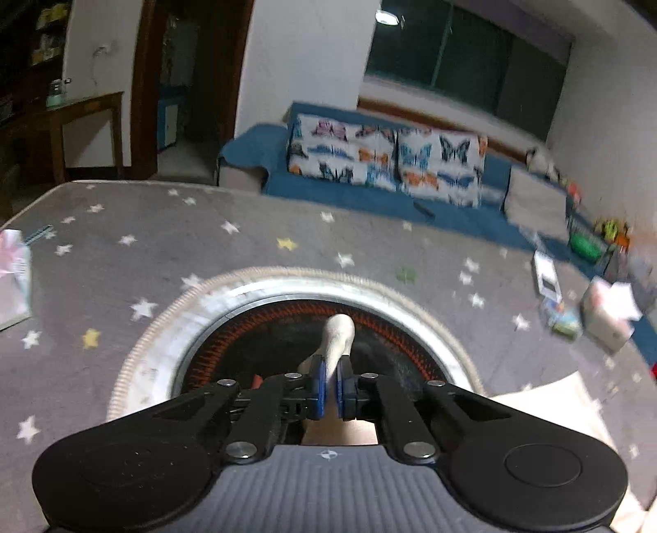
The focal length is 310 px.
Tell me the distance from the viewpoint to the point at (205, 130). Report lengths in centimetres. 294.6
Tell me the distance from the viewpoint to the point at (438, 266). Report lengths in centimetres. 40.4
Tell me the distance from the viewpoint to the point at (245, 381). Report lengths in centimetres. 21.9
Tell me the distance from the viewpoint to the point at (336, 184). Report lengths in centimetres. 149.8
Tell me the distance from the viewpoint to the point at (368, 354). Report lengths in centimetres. 26.4
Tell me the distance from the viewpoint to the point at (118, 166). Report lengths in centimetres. 181.2
